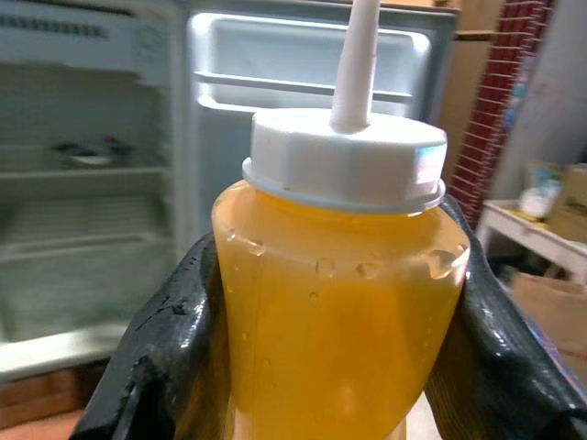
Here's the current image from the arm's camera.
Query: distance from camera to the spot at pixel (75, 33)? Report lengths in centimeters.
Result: 67.1 cm.
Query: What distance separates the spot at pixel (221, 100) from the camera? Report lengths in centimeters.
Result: 58.9 cm.
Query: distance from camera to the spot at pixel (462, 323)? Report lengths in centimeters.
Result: 6.1 cm.
